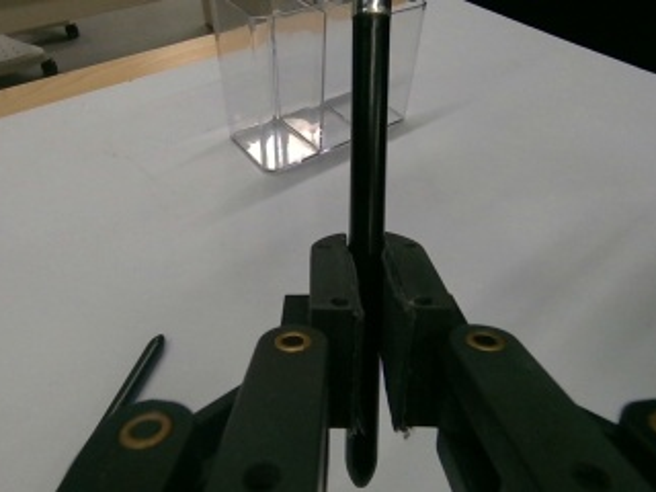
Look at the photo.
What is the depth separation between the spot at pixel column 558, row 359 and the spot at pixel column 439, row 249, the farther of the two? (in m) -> Roughly 0.046 m.
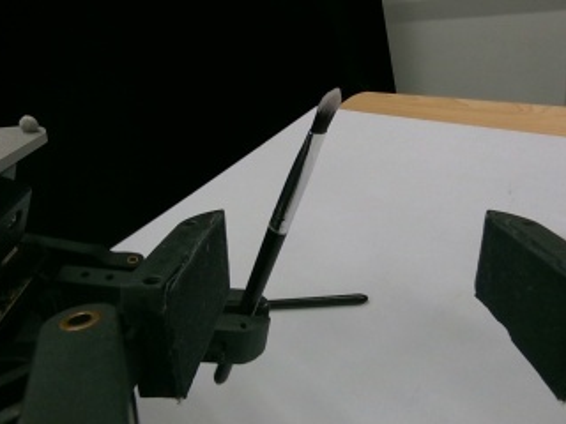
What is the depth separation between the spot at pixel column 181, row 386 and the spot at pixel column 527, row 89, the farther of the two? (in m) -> Roughly 1.235 m.
